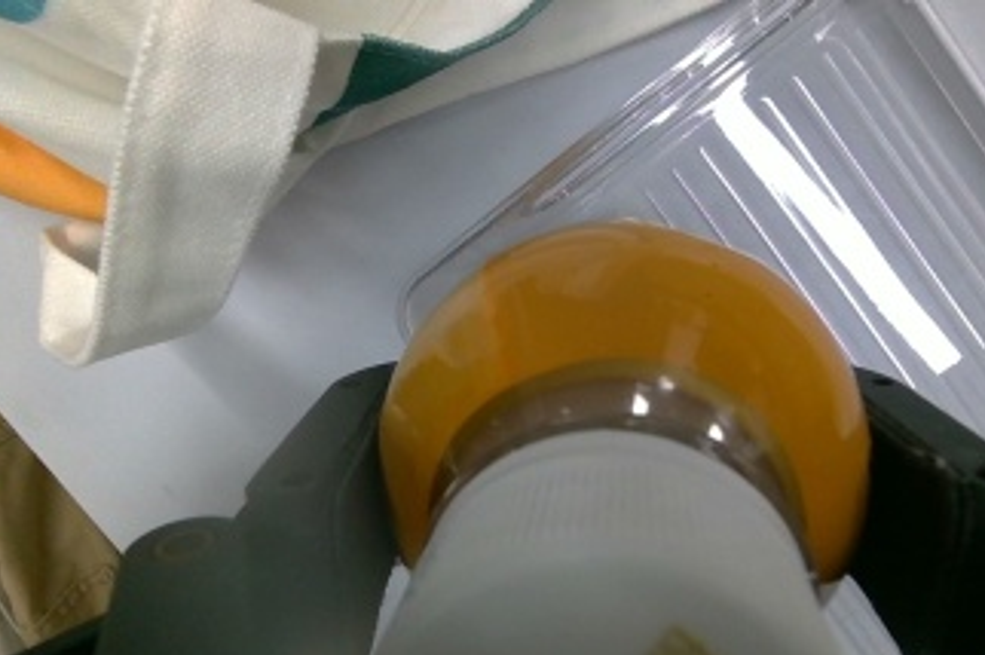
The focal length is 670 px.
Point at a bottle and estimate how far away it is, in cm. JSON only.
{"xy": [643, 518], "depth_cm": 5.5}
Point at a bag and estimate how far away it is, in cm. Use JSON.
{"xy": [139, 114], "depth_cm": 9.7}
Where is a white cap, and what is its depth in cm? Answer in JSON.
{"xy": [613, 613], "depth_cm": 5.1}
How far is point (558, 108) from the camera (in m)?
0.20
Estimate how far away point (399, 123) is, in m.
0.21
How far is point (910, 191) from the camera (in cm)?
19.6
